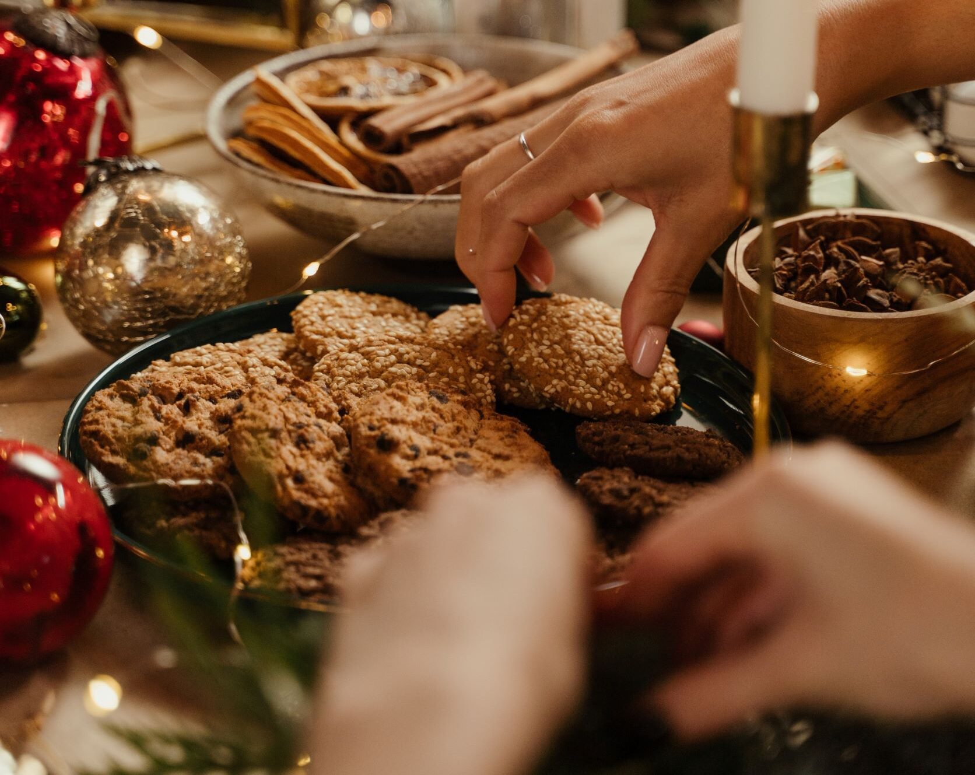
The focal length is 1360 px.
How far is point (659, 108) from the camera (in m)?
0.512
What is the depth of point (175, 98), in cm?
92.0
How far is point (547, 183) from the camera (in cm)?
53.5
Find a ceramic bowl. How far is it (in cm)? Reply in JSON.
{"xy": [376, 207], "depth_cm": 62.8}
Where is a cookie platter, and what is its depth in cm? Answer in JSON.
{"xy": [377, 432], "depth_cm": 48.6}
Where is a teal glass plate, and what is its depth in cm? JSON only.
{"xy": [556, 432], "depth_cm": 54.1}
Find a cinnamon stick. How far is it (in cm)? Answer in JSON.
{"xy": [540, 86], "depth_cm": 77.3}
